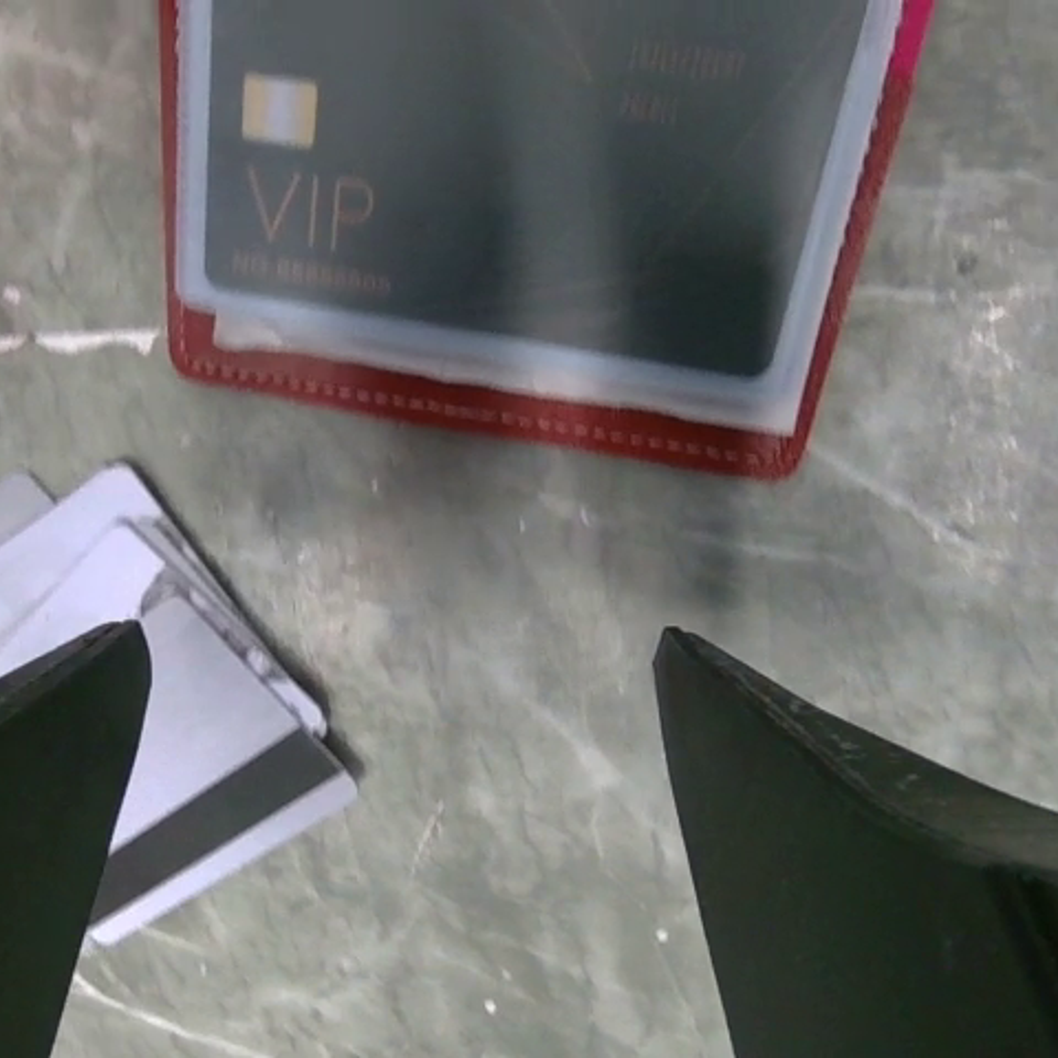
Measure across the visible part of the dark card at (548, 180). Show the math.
Physical size ≈ 8.6 cm
Endpoints: (208, 170), (818, 188)
Apparent size = √((818 − 208)² + (188 − 170)²) = 610 px
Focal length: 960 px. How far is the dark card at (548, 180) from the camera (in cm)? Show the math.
Distance from the camera = focal length × physical size / apparent size = 960 × 8.6 / 610 = 13.5 cm
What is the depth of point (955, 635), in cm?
15.5
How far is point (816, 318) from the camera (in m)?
0.132
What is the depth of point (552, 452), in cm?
15.7
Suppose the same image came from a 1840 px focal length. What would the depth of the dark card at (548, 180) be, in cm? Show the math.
Distance from the camera = focal length × physical size / apparent size = 1840 × 8.6 / 610 = 25.9 cm
